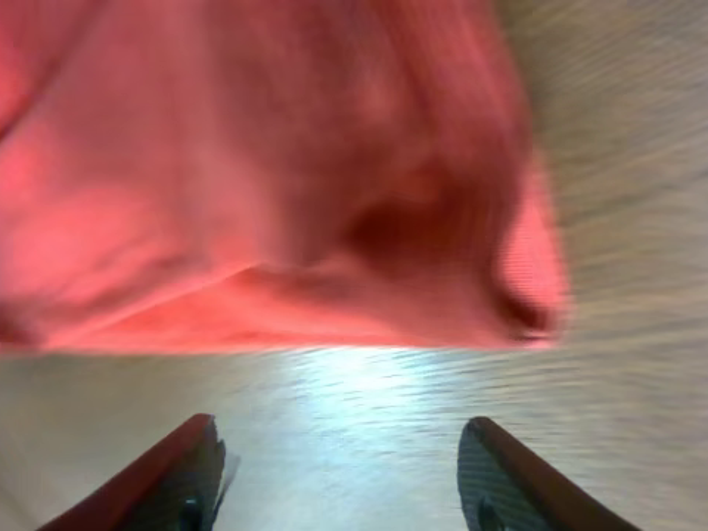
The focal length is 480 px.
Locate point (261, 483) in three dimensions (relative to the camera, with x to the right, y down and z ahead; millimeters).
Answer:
(-44, 103, 225)

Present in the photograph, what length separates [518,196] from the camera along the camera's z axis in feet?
0.29

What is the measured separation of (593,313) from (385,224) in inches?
1.76

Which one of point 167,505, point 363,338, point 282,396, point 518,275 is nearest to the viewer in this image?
point 167,505

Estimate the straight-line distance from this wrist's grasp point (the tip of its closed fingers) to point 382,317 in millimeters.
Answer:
27

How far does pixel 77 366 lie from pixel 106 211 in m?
0.15

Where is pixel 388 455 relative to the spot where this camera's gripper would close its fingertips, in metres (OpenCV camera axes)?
(0.015, 0.029, 0.065)

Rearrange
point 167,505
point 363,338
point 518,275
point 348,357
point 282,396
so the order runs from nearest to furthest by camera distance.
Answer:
1. point 167,505
2. point 518,275
3. point 363,338
4. point 348,357
5. point 282,396

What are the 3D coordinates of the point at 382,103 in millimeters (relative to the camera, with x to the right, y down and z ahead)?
(5, -27, 81)

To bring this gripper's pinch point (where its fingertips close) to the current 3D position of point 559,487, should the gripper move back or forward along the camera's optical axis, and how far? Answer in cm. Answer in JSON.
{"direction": "back", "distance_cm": 3.0}

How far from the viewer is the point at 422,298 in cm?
9.9

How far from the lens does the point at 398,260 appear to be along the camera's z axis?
9.8cm

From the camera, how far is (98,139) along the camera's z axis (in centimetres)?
13.0

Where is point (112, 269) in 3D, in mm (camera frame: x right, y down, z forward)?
(-83, 1, 161)

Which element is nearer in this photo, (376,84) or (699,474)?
(376,84)

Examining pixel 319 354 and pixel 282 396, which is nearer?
pixel 319 354

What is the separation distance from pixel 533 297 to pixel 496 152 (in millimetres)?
31

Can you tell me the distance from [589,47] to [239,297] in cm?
10.3

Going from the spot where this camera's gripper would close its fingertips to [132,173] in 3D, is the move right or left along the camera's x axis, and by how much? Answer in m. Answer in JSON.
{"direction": "left", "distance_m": 0.059}

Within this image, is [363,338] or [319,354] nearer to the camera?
[363,338]

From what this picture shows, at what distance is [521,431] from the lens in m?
0.12

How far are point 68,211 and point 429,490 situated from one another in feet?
0.50

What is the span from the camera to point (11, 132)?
0.484 ft

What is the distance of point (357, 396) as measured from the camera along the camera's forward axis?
0.15 meters

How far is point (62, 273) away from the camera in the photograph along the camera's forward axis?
174mm

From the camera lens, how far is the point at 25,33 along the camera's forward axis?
12.4 cm
